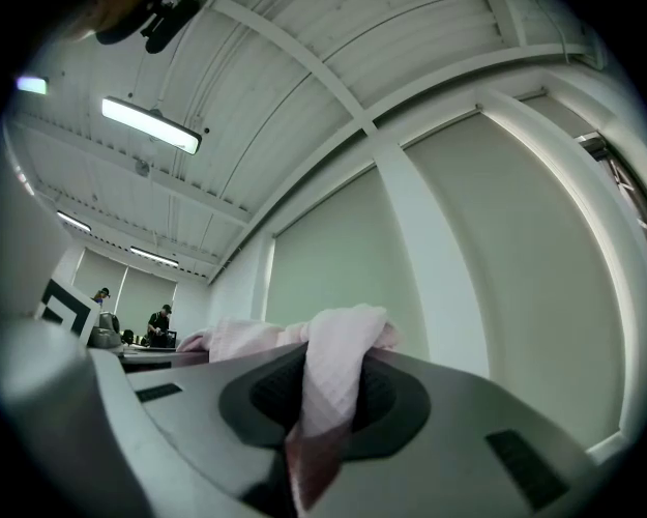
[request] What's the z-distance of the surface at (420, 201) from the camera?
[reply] Around 71.3 centimetres
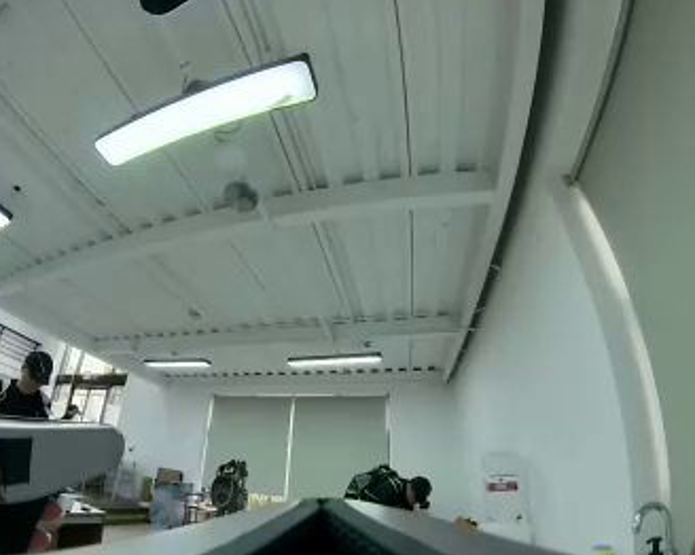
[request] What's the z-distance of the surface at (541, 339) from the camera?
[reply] Around 179.0 centimetres
